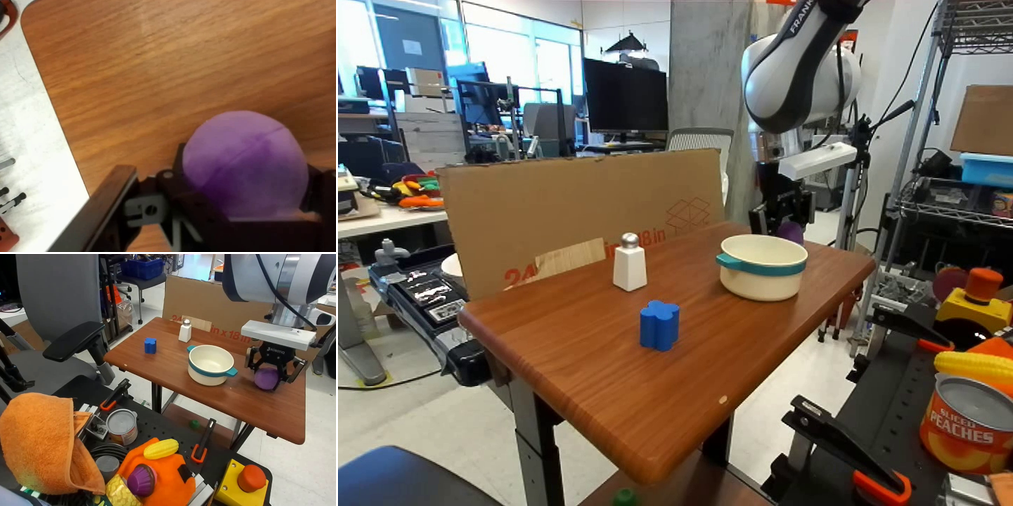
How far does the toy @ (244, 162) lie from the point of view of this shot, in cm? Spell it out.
eleven centimetres
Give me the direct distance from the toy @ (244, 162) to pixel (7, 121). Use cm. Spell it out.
one hundred twenty-one centimetres
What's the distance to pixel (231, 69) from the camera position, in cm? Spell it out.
sixteen centimetres
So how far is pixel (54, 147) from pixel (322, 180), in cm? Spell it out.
one hundred twelve centimetres
